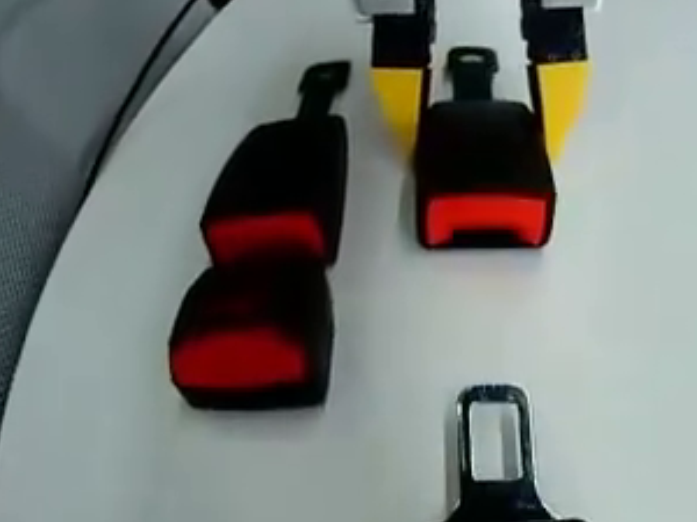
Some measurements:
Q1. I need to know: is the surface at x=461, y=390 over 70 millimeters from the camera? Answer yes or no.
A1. Yes

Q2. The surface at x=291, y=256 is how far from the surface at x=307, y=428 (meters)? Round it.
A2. 0.06 meters

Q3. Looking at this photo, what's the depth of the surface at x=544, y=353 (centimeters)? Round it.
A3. 16 centimeters

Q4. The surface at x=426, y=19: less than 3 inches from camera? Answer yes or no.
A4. No

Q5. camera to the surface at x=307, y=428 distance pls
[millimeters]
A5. 156 millimeters

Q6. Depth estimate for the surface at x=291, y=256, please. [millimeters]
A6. 183 millimeters

